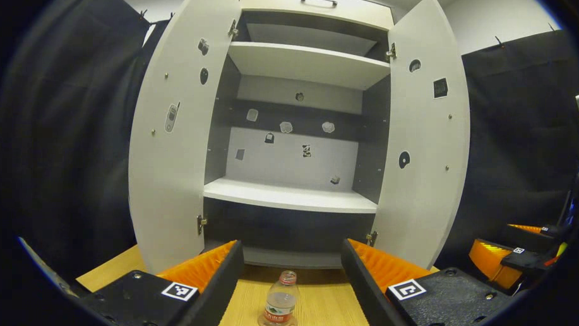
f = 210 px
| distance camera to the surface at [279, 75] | 696 millimetres |
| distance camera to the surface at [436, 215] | 261 millimetres |
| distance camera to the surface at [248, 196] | 489 millimetres |
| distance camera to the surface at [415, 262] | 276 millimetres |
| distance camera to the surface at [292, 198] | 537 millimetres |
